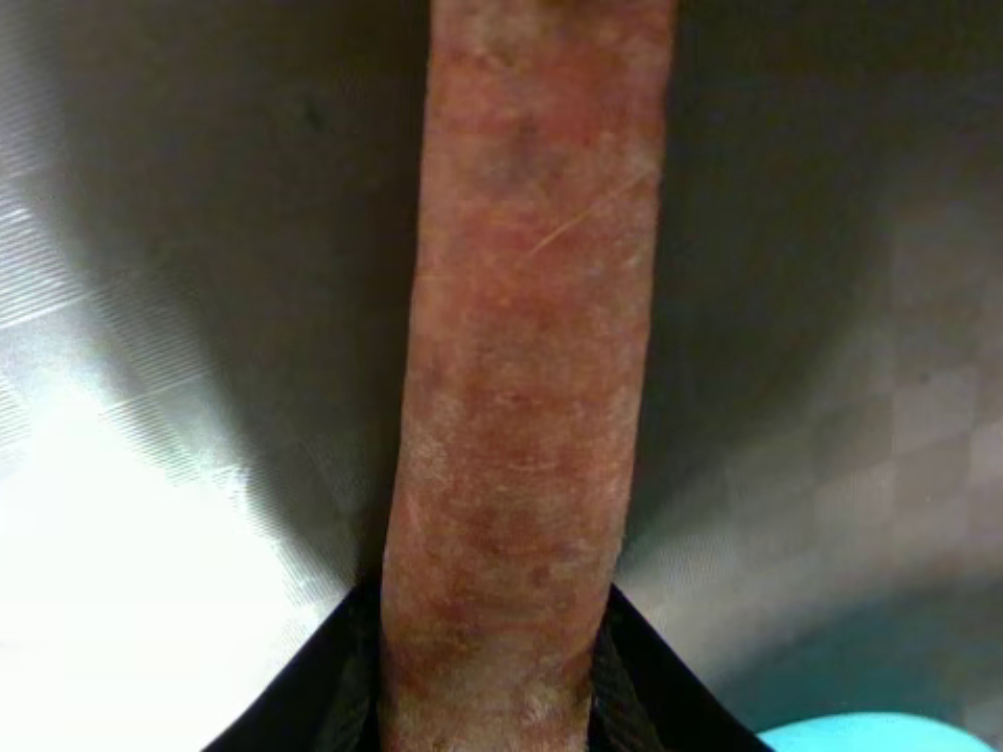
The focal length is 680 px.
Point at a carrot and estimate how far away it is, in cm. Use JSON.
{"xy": [546, 65], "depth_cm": 5.6}
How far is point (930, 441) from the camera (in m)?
0.10
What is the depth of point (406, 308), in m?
0.07
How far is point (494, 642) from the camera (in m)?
0.07
